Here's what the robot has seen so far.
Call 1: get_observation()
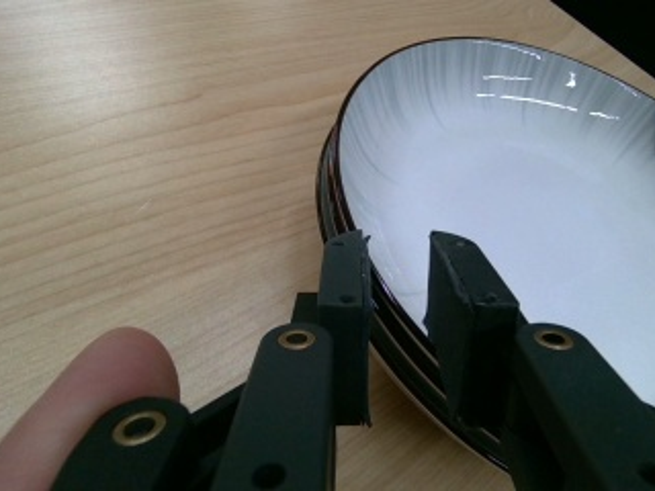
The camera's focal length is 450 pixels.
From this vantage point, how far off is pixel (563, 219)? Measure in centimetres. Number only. 18.0
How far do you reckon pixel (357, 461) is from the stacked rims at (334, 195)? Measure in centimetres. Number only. 7.6
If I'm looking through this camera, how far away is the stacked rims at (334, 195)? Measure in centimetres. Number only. 11.0
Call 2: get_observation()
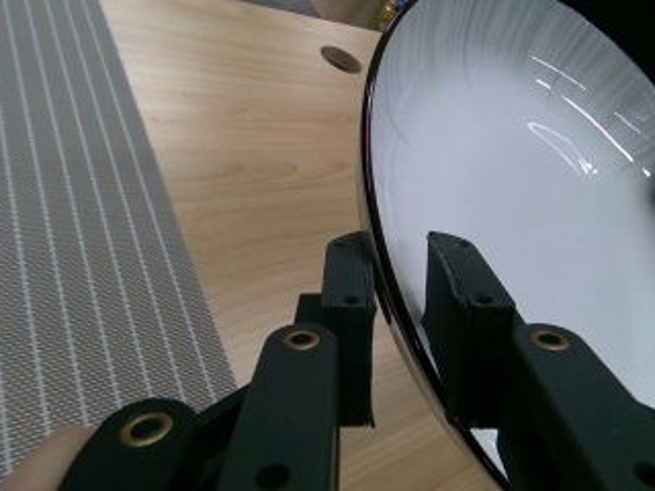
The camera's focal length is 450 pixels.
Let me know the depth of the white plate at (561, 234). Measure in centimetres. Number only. 15.9
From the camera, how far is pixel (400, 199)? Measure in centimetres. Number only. 12.1
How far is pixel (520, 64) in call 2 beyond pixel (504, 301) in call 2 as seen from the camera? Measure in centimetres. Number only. 9.9
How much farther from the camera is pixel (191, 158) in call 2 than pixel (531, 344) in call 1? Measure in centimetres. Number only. 23.7
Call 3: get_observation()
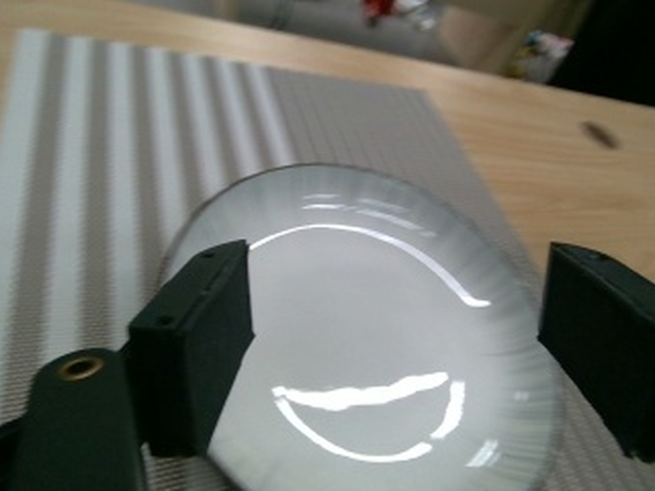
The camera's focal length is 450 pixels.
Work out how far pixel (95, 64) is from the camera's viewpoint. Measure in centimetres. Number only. 27.8
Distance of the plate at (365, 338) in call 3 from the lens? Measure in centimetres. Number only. 21.5
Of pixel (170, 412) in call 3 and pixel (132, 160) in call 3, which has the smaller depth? pixel (170, 412) in call 3
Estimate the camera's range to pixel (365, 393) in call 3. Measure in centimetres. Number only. 19.8
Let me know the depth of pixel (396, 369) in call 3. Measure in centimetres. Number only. 20.9
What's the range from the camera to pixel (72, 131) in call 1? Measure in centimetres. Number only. 17.2
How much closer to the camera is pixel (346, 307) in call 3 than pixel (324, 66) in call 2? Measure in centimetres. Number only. 23.6
